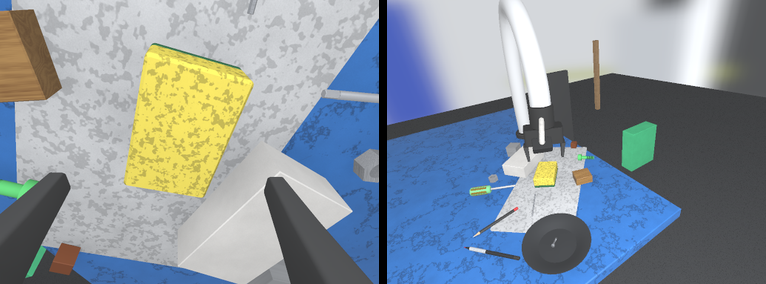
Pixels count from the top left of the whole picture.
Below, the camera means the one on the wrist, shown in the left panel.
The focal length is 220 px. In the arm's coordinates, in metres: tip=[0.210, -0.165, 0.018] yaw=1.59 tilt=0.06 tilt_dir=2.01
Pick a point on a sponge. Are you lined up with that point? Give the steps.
Sponge: pixel (183, 120)
Where the gripper would land: (169, 139)
Error right in the image ≈ 0.008 m
Error up in the image ≈ 0.013 m
Image right, in the arm's axes = (cos(yaw), sin(yaw)) = (cos(1.59), sin(1.59)) = (-0.019, 1.000)
Image up, in the arm's axes = (-sin(yaw), cos(yaw)) = (-1.000, -0.019)
Move = error right × image right + error up × image up = 0.008 × (-0.019, 1.000) + 0.013 × (-1.000, -0.019) = (-0.013, 0.008) m
Goal = tip + move = (0.210, -0.165) + (-0.013, 0.008) = (0.197, -0.157) m
Distance to move = √((-0.013)² + 0.008²) = 0.015 m
Lined up (within 0.02 m)? 0.015 < 0.02, so yes
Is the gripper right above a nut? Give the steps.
Nut: pixel (366, 165)
Where the gripper would land: (169, 139)
Error right in the image ≈ 0.164 m
Error up in the image ≈ -0.041 m
Image right, in the arm's axes = (cos(yaw), sin(yaw)) = (cos(1.59), sin(1.59)) = (-0.019, 1.000)
Image up, in the arm's axes = (-sin(yaw), cos(yaw)) = (-1.000, -0.019)
Move = error right × image right + error up × image up = 0.164 × (-0.019, 1.000) + (-0.041) × (-1.000, -0.019) = (0.038, 0.165) m
Goal = tip + move = (0.210, -0.165) + (0.038, 0.165) = (0.248, 0.000) m
Distance to move = √(0.038² + 0.165²) = 0.169 m
Lined up (within 0.02 m)? 0.169 ≥ 0.02, so no
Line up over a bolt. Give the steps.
Bolt: pixel (15, 188)
Where the gripper would land: (169, 139)
Error right in the image ≈ -0.128 m
Error up in the image ≈ -0.058 m
Image right, in the arm's axes = (cos(yaw), sin(yaw)) = (cos(1.59), sin(1.59)) = (-0.019, 1.000)
Image up, in the arm's axes = (-sin(yaw), cos(yaw)) = (-1.000, -0.019)
Move = error right × image right + error up × image up = -0.128 × (-0.019, 1.000) + (-0.058) × (-1.000, -0.019) = (0.060, -0.127) m
Goal = tip + move = (0.210, -0.165) + (0.060, -0.127) = (0.270, -0.292) m
Distance to move = √(0.060² + (-0.127)²) = 0.140 m
Already lined up (within 0.02 m)? 0.140 ≥ 0.02, so no
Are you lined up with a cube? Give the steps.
Cube: pixel (65, 259)
Where the gripper would land: (169, 139)
Error right in the image ≈ -0.115 m
Error up in the image ≈ -0.158 m
Image right, in the arm's axes = (cos(yaw), sin(yaw)) = (cos(1.59), sin(1.59)) = (-0.019, 1.000)
Image up, in the arm's axes = (-sin(yaw), cos(yaw)) = (-1.000, -0.019)
Move = error right × image right + error up × image up = -0.115 × (-0.019, 1.000) + (-0.158) × (-1.000, -0.019) = (0.160, -0.112) m
Goal = tip + move = (0.210, -0.165) + (0.160, -0.112) = (0.370, -0.277) m
Distance to move = √(0.160² + (-0.112)²) = 0.195 m
Lined up (within 0.02 m)? 0.195 ≥ 0.02, so no
